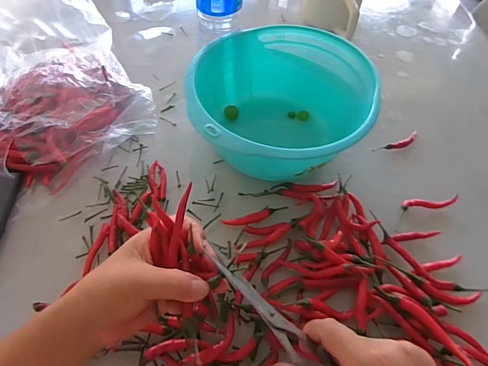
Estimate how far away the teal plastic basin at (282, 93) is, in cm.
45.4
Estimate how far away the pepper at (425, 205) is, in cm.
40.9
